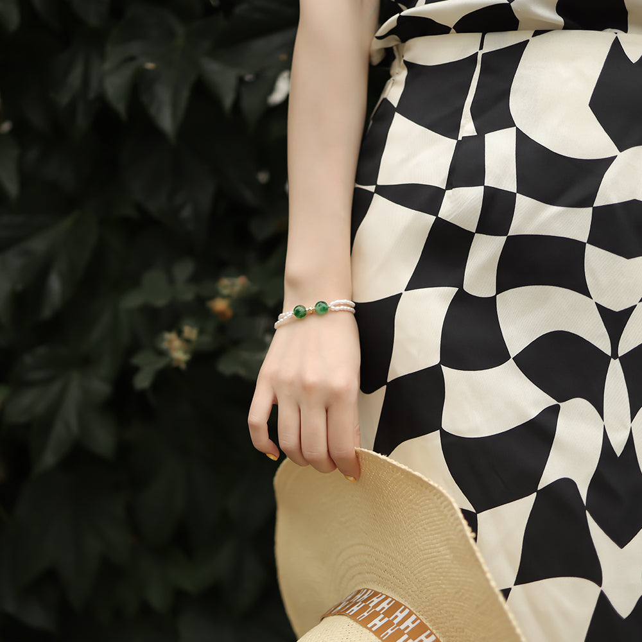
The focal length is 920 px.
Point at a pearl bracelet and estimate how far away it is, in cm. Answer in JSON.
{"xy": [316, 309], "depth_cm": 71.0}
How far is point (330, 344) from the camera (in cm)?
70.3
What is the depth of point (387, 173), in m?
0.731
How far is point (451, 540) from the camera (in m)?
0.621
